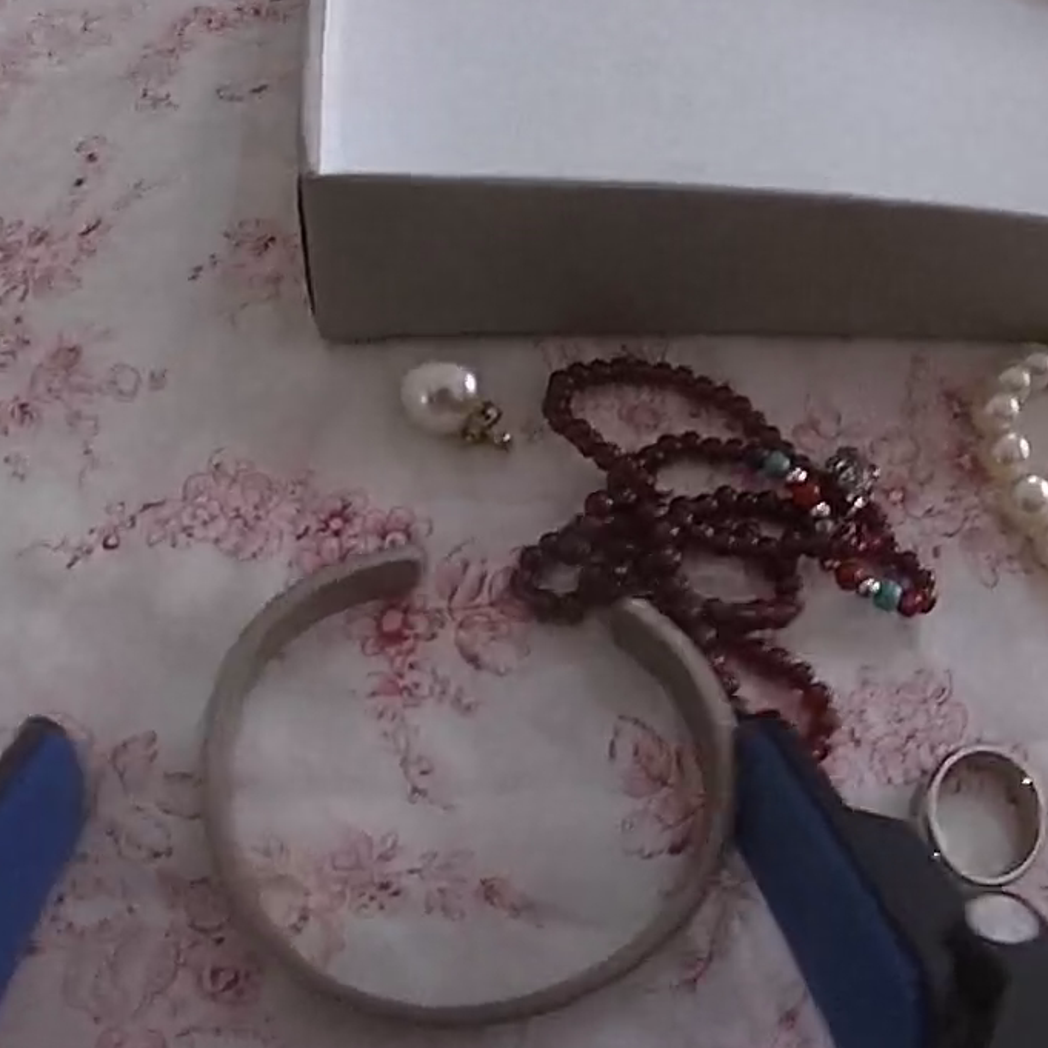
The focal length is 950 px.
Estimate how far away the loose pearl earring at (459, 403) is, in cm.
14.6
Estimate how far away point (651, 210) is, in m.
0.135
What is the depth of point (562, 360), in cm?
15.8
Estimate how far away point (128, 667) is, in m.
0.127
